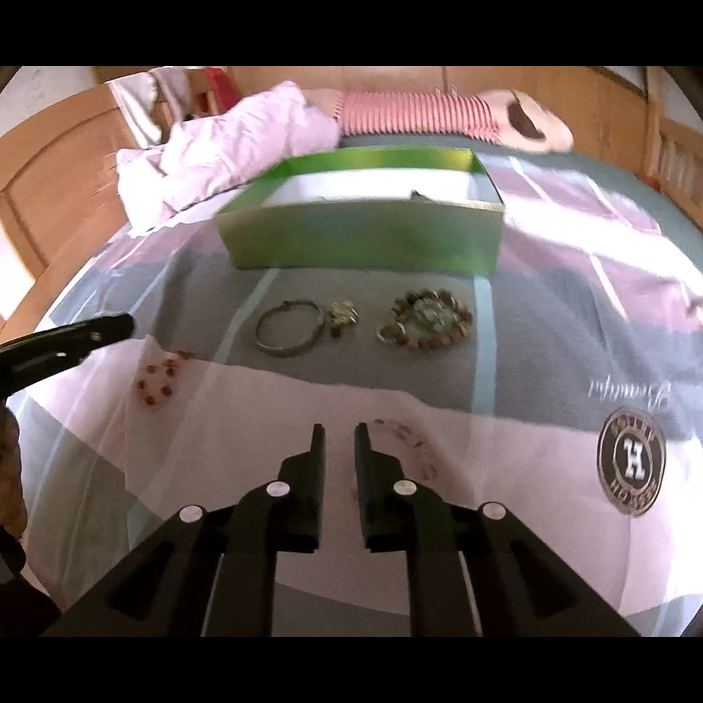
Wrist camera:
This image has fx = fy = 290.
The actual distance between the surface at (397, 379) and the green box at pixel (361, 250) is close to 12.7 cm.
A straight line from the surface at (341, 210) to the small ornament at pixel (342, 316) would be 9.0 cm long.
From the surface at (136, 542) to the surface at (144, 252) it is 47.8 cm.
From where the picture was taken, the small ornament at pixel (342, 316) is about 22.0 cm away.
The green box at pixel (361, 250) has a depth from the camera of 25.1 cm.
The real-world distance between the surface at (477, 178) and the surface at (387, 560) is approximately 38.8 cm.
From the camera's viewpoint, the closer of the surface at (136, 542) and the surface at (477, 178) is the surface at (136, 542).
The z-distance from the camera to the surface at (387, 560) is 12.1 cm.
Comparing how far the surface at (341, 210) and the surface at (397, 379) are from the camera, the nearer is the surface at (397, 379).
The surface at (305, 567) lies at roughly 12.2 cm from the camera.
